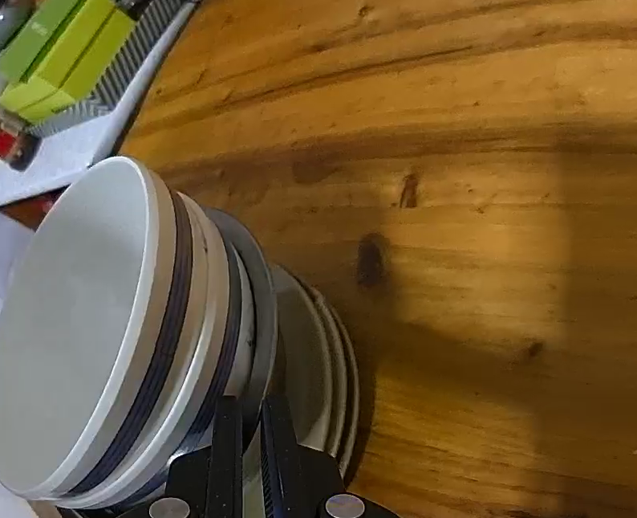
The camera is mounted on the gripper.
In this image, point (251, 123) is behind point (561, 430) by roughly 19.0 cm.
In this image, point (64, 156) is behind point (167, 442) by roughly 48.1 cm.
In this image, point (264, 43) is behind point (172, 226) by roughly 26.2 cm.
The distance separating point (64, 156) and point (251, 123) is roughly 39.1 cm.
Looking through the camera, point (217, 352) is about 11.8 cm away.
In the real scene, point (167, 442) and point (561, 430) are separated by 12.5 cm, point to point.
The vector from point (172, 226) to point (264, 43) has a length of 31.2 cm.
